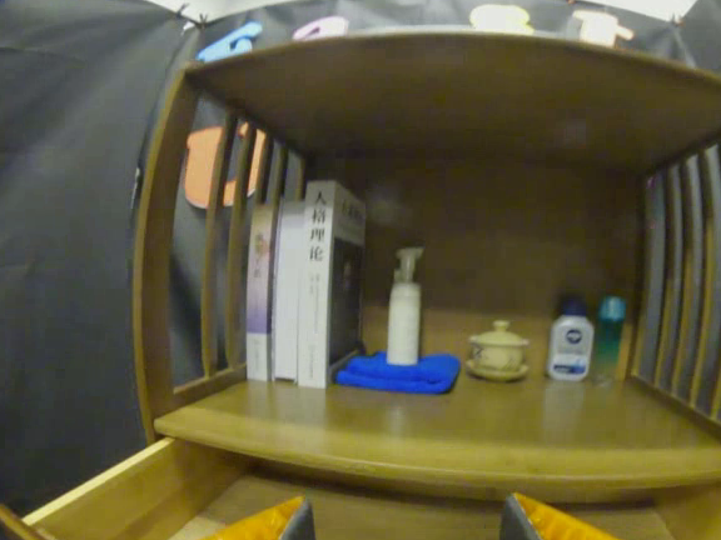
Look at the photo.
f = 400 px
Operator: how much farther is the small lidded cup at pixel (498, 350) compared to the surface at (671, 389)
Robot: 13.6 cm
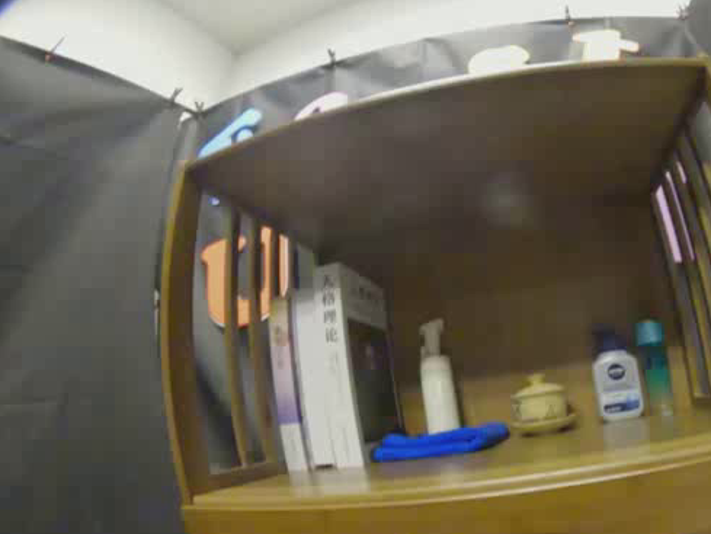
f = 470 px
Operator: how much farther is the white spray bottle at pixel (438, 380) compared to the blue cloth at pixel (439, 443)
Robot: 12.2 cm
